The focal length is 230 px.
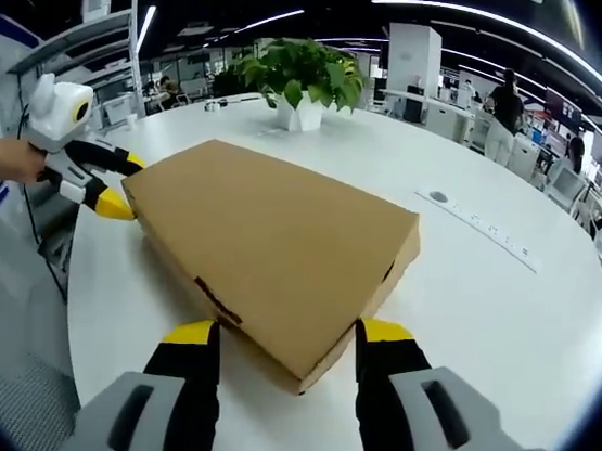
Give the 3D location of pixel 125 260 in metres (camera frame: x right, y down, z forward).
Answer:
(-0.232, 0.048, 0.236)

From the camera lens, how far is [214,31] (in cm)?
439.7

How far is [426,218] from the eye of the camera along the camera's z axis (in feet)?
1.072

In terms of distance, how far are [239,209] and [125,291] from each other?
0.185 meters

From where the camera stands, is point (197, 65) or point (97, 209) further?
point (197, 65)

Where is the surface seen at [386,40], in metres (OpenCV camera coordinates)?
(2.311, -4.711, 4.131)

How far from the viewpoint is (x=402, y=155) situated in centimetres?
53.4

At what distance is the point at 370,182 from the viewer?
40.6cm

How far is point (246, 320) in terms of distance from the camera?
0.098m

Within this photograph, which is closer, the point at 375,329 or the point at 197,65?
the point at 375,329

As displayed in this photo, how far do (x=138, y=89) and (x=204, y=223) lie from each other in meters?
2.187

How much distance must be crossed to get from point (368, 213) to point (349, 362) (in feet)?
0.410

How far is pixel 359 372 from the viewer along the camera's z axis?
0.077m

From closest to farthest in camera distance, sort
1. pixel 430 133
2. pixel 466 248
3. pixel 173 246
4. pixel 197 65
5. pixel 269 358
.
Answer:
pixel 269 358
pixel 173 246
pixel 466 248
pixel 430 133
pixel 197 65

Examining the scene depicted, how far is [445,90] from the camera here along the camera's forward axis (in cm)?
374.0

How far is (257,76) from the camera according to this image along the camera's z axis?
0.530 meters

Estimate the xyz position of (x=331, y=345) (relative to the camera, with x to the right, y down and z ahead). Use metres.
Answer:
(0.014, 0.053, 0.090)

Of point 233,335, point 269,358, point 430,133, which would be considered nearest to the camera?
point 269,358

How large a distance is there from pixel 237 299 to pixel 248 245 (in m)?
0.039

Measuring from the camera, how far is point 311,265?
126mm

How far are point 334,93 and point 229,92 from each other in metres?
2.432

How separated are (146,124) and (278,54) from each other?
0.934 metres
